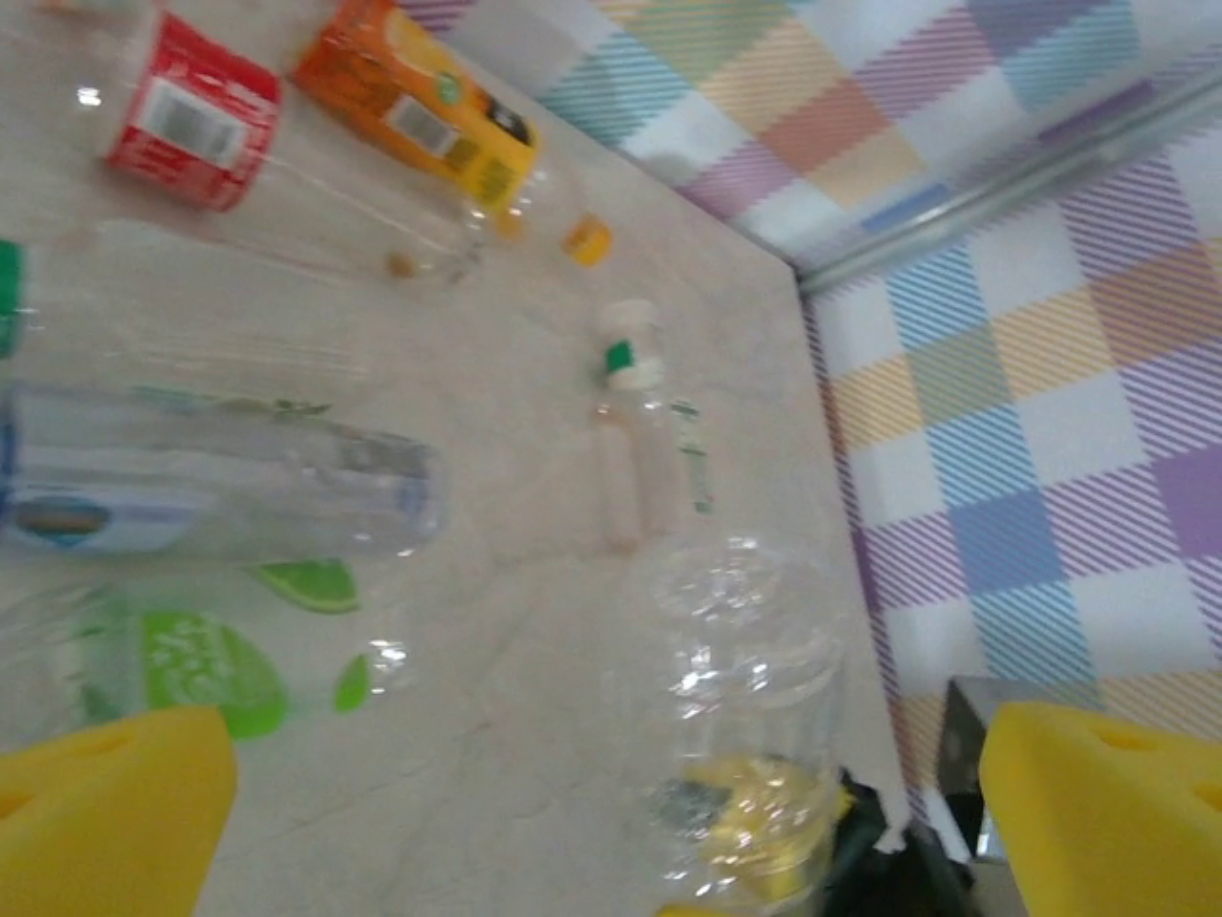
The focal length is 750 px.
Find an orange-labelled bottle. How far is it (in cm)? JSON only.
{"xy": [411, 106], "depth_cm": 37.8}
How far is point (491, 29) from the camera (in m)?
0.494
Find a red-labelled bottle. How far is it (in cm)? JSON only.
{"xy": [191, 115], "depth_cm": 27.5}
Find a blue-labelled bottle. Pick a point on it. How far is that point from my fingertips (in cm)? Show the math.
Where the fingertips would meet: at (606, 744), depth ~ 9.3 cm
Blue-labelled bottle: at (210, 493), depth ~ 25.4 cm
Forward = object depth - fingertip depth = 25.4 - 9.3 = 16.1 cm
Right of the fingertips ~ -13.3 cm
Down from the fingertips ~ -2.4 cm
Distance = sqrt(forward**2 + right**2 + down**2) = sqrt(16.1**2 + (-13.3)**2 + (-2.4)**2) = 21.0 cm
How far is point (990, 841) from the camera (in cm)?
21.2
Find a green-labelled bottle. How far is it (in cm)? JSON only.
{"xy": [191, 669], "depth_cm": 22.0}
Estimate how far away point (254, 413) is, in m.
0.275
